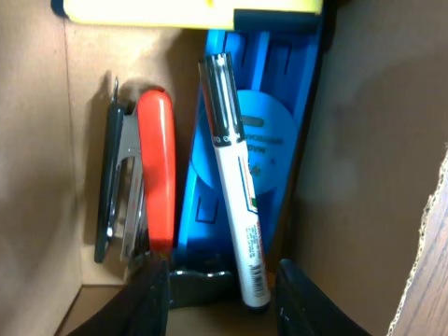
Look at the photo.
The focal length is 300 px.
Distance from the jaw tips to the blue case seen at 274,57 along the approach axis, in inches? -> Approximately 3 in
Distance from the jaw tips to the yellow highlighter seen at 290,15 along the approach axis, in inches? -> Approximately 2 in
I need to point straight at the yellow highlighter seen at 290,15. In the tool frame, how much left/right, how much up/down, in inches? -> Right by 1 in, up by 3 in
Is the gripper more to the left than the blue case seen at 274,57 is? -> Yes
